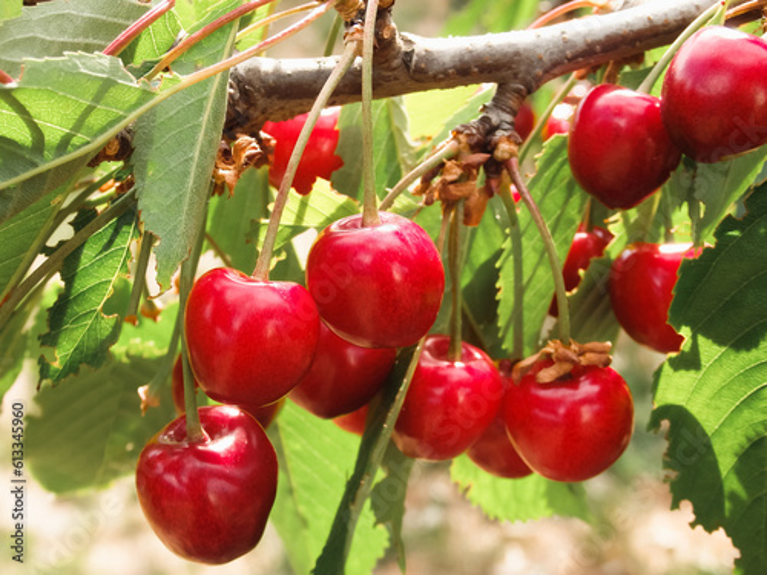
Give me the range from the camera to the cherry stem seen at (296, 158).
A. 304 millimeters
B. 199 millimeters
B
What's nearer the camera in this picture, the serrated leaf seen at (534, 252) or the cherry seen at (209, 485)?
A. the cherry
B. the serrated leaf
A
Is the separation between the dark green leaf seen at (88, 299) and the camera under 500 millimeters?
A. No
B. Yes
B
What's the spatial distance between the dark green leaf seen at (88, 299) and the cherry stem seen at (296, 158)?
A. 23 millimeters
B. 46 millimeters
B
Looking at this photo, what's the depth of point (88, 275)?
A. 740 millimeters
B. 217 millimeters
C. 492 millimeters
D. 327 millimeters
B
